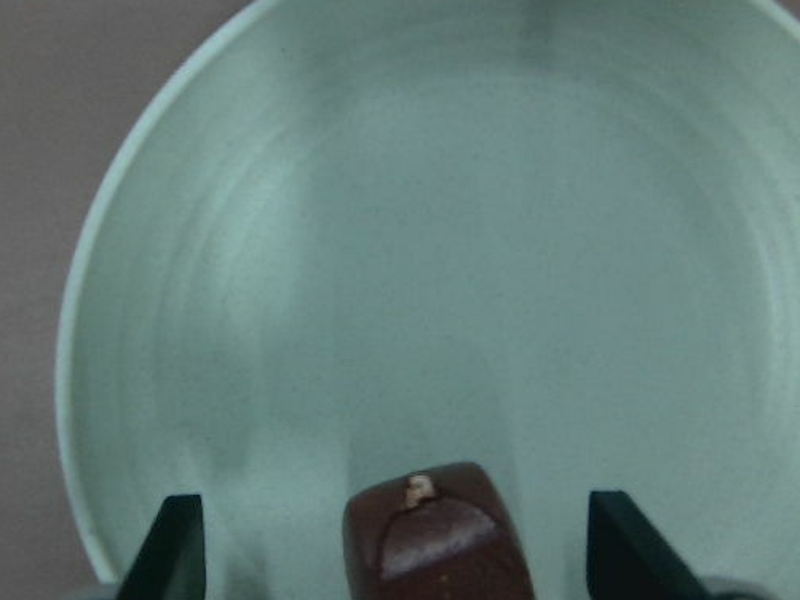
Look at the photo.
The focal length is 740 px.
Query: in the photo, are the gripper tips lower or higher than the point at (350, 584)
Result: The gripper tips are higher in the photo.
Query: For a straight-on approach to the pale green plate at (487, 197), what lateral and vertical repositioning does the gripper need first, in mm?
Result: It needs 25 mm right and 69 mm up.
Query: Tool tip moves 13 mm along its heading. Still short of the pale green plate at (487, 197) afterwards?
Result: yes
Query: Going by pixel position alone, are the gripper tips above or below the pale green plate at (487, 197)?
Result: The gripper tips appear below the pale green plate at (487, 197) in the picture.
